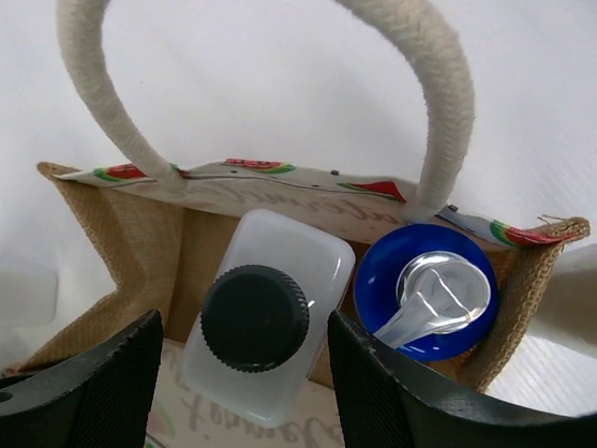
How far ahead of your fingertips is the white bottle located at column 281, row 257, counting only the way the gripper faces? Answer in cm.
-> 2.1 cm
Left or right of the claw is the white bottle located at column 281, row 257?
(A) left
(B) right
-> (B)
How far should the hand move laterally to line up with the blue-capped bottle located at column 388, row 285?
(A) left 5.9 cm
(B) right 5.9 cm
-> (B)
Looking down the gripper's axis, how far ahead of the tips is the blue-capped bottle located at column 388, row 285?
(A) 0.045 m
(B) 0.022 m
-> (B)
